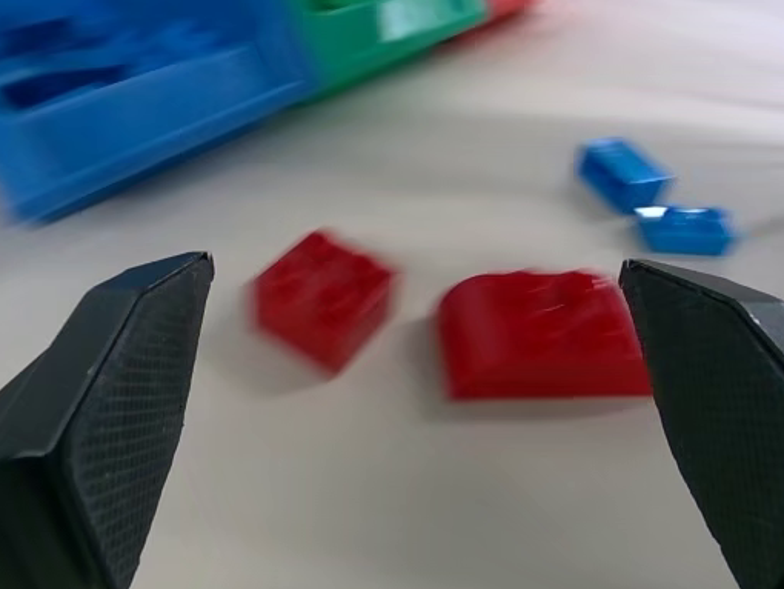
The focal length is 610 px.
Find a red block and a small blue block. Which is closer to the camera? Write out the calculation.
Red block: pixel (521, 336), depth ≈ 15.6 cm
Small blue block: pixel (617, 171), depth ≈ 23.5 cm
Depths: 15.6 < 23.5
Answer: red block
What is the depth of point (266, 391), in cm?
15.9
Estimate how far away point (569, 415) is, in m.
0.16
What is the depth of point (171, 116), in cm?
19.6
